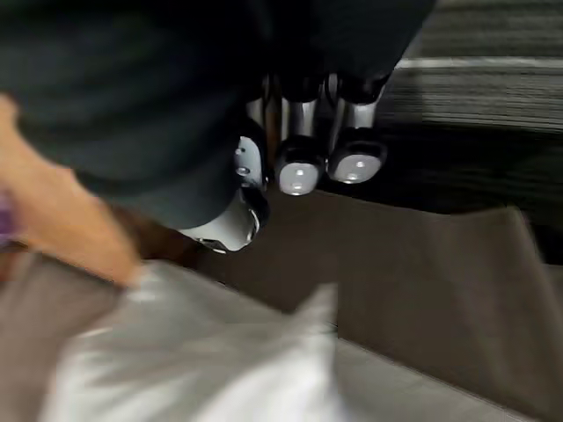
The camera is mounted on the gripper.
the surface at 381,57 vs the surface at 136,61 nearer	surface at 136,61
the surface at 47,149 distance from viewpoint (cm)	5.8
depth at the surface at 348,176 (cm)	10.8
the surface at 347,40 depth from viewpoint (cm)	6.4
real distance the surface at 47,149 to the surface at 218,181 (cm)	3.8
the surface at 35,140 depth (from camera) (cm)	5.8
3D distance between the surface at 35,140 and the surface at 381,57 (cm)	8.3
